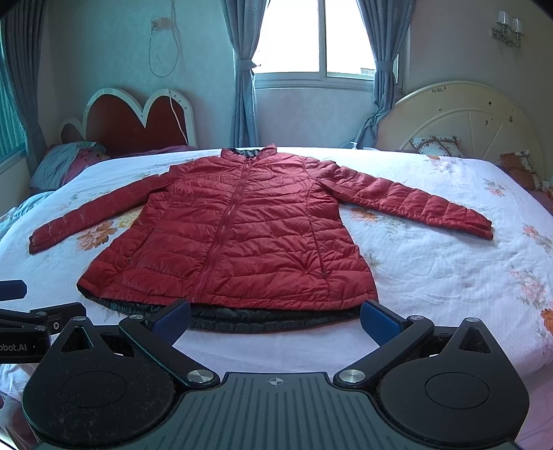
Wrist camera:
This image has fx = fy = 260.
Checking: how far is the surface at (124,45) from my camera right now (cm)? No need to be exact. Around 121 centimetres
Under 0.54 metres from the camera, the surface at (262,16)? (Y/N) N
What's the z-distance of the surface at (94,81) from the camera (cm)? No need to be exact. Around 134 centimetres
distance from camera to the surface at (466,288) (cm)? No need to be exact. Around 34 centimetres
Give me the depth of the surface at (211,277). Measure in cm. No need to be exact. Around 35 centimetres
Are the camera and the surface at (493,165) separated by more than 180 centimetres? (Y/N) N
